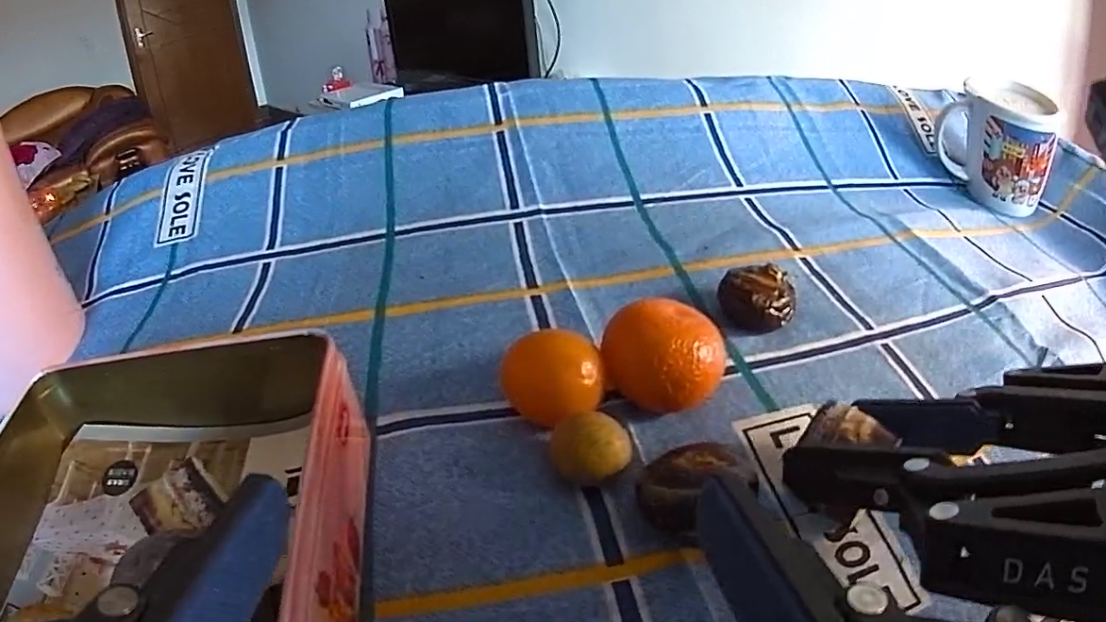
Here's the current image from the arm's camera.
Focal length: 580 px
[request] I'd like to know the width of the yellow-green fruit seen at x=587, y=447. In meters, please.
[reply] 0.027 m
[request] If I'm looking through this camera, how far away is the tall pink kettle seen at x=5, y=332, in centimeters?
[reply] 24.4 cm
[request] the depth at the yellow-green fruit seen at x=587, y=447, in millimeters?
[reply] 180 mm
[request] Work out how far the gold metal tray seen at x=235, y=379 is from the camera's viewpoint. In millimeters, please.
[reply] 209 mm
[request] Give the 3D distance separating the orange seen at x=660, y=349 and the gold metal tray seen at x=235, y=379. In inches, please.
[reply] 6.3 in
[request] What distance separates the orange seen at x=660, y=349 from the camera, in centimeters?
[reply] 19.5 cm
